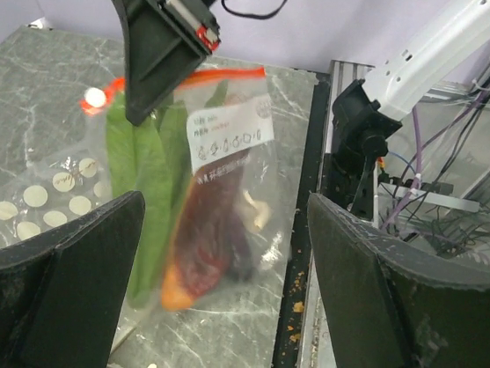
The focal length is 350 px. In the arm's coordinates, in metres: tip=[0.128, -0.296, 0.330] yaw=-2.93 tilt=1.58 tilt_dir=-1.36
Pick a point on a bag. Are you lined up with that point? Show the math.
Bag: at (199, 158)
Where the gripper would land if lowered straight down: (233, 356)
Error right in the image ≈ -0.037 m
Error up in the image ≈ 0.124 m
Image right, in the arm's axes = (cos(yaw), sin(yaw)) = (cos(-2.93), sin(-2.93)) = (-0.978, -0.210)
Image up, in the arm's axes = (-sin(yaw), cos(yaw)) = (0.210, -0.978)
Move = error right × image right + error up × image up = -0.037 × (-0.978, -0.210) + 0.124 × (0.210, -0.978) = (0.062, -0.114) m
New position = tip + move = (0.128, -0.296) + (0.062, -0.114) = (0.190, -0.410) m
Length of the move = √(0.062² + (-0.114)²) = 0.130 m
Lined up (within 0.02 m)? 0.130 ≥ 0.02, so no
